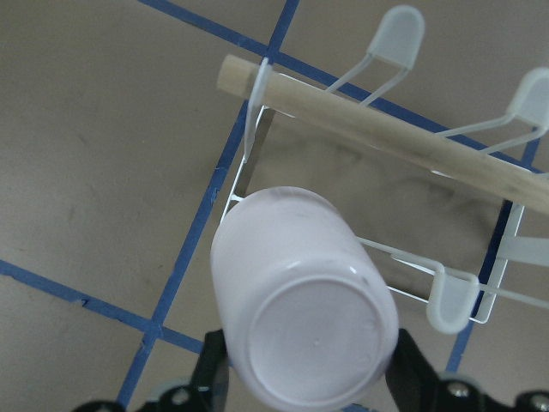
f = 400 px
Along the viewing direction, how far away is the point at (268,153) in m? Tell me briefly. Close to 0.320 m.
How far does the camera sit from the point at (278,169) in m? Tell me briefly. 0.320 m or so.
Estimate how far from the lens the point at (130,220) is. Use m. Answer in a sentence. The depth is 0.311 m.
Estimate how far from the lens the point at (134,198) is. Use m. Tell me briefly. Roughly 0.311 m.
